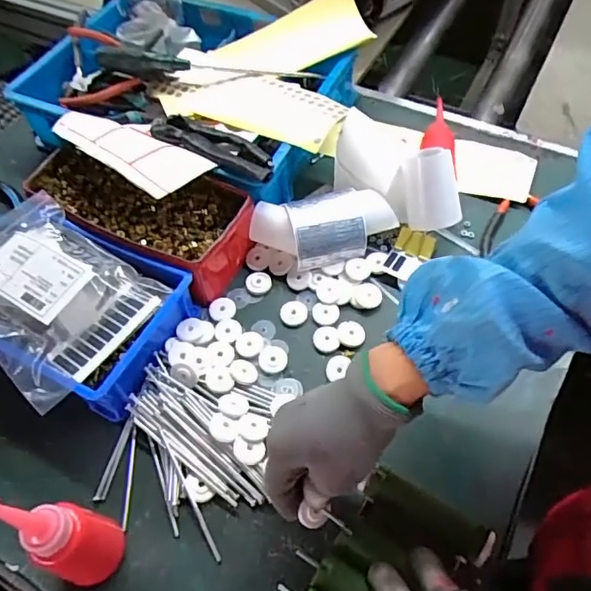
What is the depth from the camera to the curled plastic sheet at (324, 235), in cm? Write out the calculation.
Opposite edges: (251, 240), (398, 220)
Actual size across the view ~ 16.0 cm
Size in the image = sqrt((398 - 251)**2 + (240 - 220)**2) = 148 px
Focal length ~ 520 px
Depth = focal length * actual size / size in the image = 520 * 16.0 / 148 = 56.2 cm
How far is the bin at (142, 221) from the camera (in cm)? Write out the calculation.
Opposite edges: (56, 150), (240, 269)
Actual size across the view ~ 24.2 cm
Size in the image = sqrt((240 - 56)**2 + (269 - 150)**2) = 219 px
Depth = focal length * actual size / size in the image = 520 * 24.2 / 219 = 57.5 cm
